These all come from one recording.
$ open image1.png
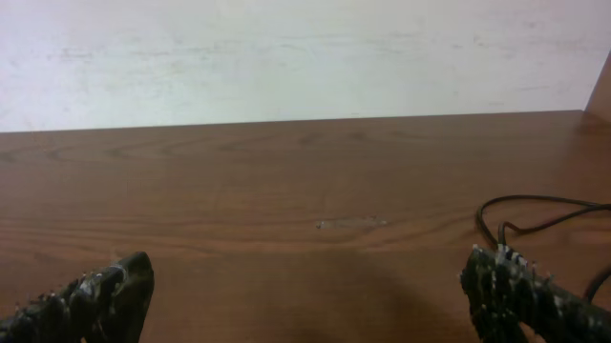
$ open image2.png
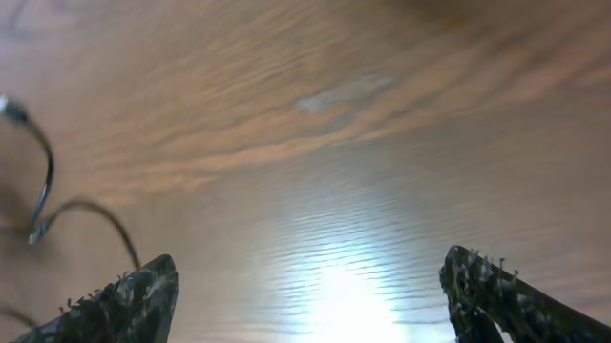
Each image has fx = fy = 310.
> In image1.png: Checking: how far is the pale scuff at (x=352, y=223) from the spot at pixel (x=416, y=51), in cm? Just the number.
36.7
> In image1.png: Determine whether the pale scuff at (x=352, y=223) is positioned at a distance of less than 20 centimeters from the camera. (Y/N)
N
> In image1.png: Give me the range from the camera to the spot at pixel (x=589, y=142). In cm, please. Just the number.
50.7
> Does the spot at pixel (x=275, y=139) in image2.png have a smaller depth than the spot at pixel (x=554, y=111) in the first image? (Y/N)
Y
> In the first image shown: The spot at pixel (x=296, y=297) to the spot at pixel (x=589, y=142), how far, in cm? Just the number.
55.4
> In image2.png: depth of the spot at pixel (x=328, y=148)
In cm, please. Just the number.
27.4
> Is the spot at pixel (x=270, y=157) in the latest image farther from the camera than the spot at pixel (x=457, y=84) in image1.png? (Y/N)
N
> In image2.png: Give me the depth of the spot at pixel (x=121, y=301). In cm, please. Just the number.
6.9
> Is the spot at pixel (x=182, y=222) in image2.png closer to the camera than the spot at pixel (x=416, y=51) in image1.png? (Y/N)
Y
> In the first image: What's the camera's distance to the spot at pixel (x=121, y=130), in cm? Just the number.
61.0
